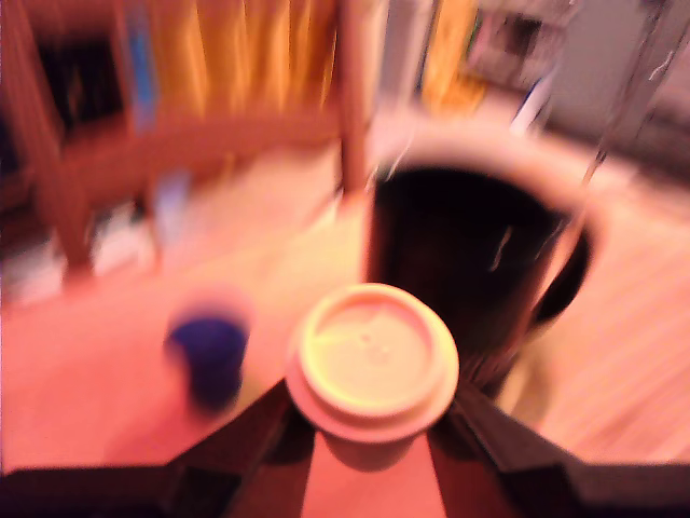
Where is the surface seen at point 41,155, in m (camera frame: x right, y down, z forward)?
(-0.243, -0.085, 0.388)

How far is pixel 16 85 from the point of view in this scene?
0.365 m

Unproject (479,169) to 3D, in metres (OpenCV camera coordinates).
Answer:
(0.062, -0.044, 0.232)

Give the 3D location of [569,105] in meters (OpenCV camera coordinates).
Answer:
(1.015, -0.724, 2.241)

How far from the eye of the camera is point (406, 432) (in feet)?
0.304

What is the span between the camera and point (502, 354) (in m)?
0.213

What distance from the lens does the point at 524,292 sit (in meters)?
0.193

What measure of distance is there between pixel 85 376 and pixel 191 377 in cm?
6.9

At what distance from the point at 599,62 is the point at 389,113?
0.920m

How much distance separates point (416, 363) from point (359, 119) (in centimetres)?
46.5

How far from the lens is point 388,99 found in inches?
98.27

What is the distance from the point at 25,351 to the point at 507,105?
2.536 metres

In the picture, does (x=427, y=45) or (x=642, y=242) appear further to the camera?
(x=427, y=45)

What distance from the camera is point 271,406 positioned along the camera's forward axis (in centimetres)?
9.9

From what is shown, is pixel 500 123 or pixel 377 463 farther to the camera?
pixel 500 123

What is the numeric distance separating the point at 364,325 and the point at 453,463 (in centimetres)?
3.2

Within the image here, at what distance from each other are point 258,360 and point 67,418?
0.089 meters

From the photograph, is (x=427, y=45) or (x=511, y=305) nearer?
(x=511, y=305)

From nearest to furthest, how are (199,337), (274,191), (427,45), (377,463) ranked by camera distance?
(377,463) < (199,337) < (274,191) < (427,45)

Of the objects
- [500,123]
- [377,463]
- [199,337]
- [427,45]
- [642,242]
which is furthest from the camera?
[427,45]

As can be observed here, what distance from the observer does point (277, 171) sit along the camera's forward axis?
1.805m

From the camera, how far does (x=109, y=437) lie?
0.217 meters

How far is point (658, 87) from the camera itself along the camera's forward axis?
203.0 cm
